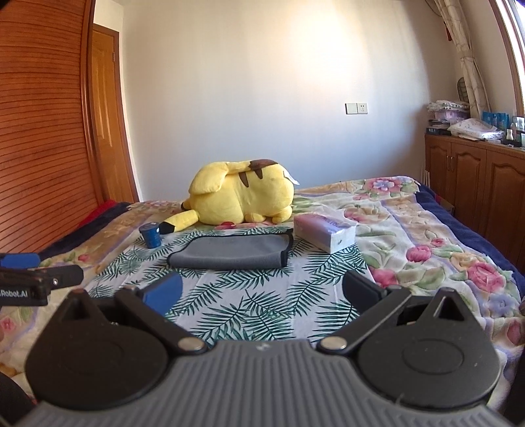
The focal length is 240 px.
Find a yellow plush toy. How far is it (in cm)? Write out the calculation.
Pixel: (226, 191)
Endpoints: (224, 162), (230, 221)
Apparent span = √((230 - 224)² + (221 - 162)²) = 59 px
Physical span ≈ 20.9 cm
Distance = focal length × physical span / apparent span = 240 × 20.9 / 59 = 85.0 cm
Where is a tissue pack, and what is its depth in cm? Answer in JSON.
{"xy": [332, 233], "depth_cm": 52.3}
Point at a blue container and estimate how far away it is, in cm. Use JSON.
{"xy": [148, 230], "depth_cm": 64.9}
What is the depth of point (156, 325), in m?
0.063
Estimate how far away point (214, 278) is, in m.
0.497
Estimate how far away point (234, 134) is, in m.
1.737
